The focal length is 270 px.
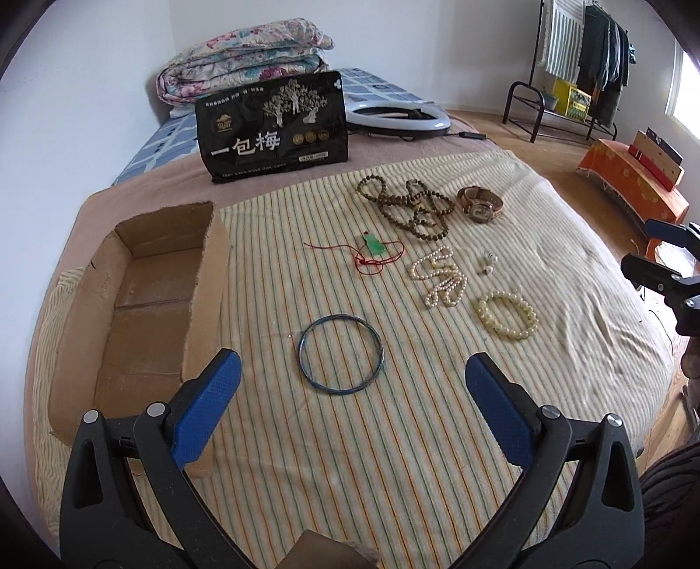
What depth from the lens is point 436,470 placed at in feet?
0.495

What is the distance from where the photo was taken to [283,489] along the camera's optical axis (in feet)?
0.473

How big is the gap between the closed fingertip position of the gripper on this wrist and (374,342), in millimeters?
93

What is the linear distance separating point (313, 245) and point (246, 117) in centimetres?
24.3

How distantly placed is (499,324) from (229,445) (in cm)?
25.5

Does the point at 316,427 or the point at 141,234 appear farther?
the point at 141,234

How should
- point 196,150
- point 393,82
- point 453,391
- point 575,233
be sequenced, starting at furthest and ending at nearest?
point 393,82 → point 196,150 → point 575,233 → point 453,391

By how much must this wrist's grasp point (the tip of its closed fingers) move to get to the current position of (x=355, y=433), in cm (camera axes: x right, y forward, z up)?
(0.4, 4.2, -8.0)

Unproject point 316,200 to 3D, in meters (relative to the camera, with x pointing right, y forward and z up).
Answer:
(-0.044, 0.337, 0.097)

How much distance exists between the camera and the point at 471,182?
364mm

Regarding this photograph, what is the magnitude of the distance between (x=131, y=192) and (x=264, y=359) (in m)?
0.492

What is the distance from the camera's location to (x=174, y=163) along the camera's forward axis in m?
0.458

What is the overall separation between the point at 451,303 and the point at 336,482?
0.594ft

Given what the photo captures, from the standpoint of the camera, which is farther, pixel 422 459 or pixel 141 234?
pixel 141 234

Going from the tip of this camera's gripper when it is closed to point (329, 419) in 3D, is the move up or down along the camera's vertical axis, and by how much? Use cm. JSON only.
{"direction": "down", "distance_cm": 7.1}

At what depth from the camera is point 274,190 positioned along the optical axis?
0.361 meters

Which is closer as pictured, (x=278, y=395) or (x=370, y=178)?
(x=278, y=395)

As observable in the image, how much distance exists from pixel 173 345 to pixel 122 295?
12.0 centimetres

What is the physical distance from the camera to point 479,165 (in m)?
0.406

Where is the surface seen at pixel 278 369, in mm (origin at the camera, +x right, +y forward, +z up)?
(-58, 204, -75)

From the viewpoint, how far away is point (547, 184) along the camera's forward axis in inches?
15.13

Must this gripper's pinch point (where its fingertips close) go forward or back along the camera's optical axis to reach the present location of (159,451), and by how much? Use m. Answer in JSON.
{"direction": "back", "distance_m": 0.085}

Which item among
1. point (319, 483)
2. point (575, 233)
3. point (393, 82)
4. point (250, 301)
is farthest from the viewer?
point (393, 82)

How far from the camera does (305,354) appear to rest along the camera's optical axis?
0.212m

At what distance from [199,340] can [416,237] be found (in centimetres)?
23.7

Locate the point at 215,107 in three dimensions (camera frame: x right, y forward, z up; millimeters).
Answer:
(-207, 315, 258)

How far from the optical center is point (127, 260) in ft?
0.856
